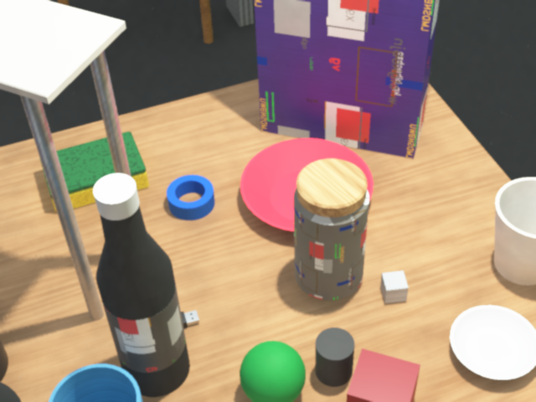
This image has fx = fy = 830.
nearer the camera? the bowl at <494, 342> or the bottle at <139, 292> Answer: The bottle
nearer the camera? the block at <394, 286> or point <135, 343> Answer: Point <135, 343>
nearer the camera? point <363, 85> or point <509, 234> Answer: Point <509, 234>
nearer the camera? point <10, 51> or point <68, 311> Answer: Point <10, 51>
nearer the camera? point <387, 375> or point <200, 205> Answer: Point <387, 375>
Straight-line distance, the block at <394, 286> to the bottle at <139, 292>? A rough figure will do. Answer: 264 millimetres
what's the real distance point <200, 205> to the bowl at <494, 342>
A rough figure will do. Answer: 321 millimetres
